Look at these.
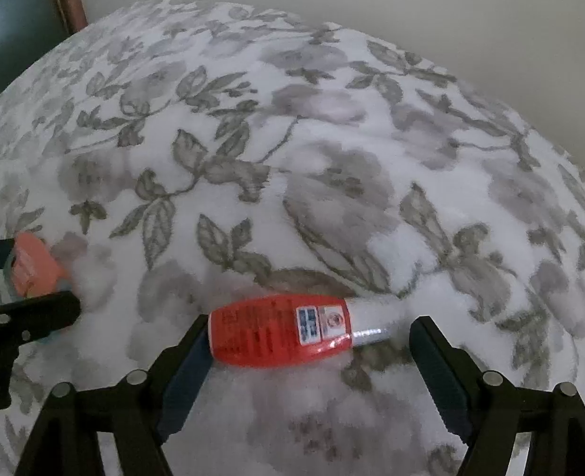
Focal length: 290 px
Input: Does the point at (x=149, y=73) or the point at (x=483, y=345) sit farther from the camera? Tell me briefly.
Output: Probably the point at (x=149, y=73).
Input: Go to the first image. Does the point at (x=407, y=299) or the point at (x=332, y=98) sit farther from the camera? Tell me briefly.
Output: the point at (x=332, y=98)
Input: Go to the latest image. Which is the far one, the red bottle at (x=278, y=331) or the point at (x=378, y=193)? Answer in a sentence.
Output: I'd go with the point at (x=378, y=193).
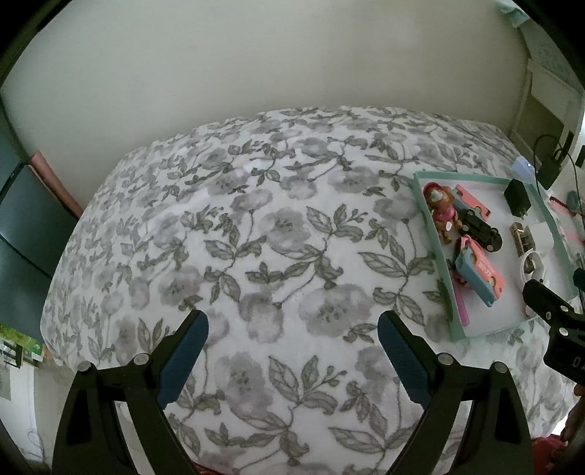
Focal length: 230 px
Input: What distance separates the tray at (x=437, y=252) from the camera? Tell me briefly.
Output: 0.221 m from the camera.
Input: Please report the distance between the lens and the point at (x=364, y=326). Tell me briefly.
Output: Roughly 0.213 m from the viewpoint.
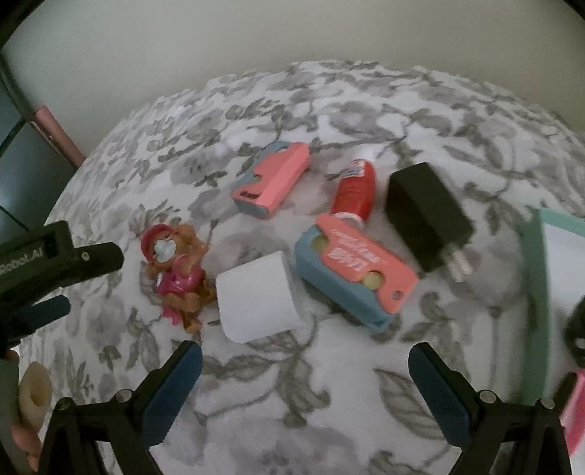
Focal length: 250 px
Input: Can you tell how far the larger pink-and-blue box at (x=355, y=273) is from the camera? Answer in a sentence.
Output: That's 0.125 m.
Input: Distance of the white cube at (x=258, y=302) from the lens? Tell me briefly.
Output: 0.124 m from the camera.
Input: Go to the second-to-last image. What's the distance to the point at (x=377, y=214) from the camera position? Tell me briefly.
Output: Approximately 0.279 m.
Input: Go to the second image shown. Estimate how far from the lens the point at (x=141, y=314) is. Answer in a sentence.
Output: It's 0.263 m away.
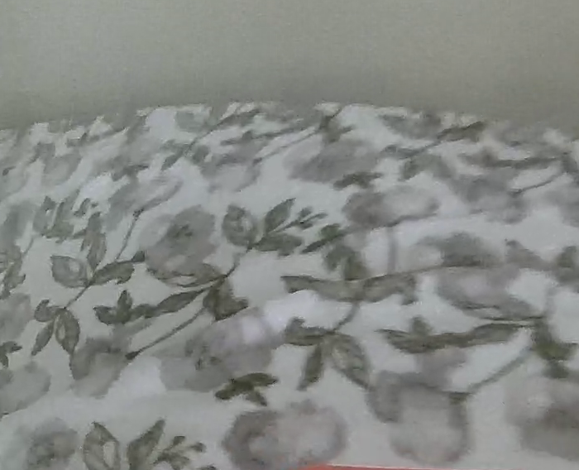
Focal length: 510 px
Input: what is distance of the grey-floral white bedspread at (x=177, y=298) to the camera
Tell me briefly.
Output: Close to 0.339 m.
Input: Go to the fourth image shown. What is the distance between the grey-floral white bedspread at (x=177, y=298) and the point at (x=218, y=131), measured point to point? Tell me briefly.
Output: roughly 0.200 m
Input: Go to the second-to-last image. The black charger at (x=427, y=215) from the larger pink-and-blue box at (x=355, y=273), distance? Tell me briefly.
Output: ~0.048 m
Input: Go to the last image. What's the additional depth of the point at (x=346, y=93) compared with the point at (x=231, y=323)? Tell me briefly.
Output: Something like 0.202 m.
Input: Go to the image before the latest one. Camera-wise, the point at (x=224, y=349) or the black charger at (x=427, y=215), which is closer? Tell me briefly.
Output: The black charger at (x=427, y=215), I think.
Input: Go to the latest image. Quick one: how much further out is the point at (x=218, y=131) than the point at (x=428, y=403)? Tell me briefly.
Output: Just about 0.230 m.
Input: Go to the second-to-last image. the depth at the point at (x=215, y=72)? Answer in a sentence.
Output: It's about 0.455 m away.
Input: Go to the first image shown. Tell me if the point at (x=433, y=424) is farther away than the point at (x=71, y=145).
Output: no
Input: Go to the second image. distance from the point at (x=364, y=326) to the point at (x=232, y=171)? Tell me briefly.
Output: 0.319 m
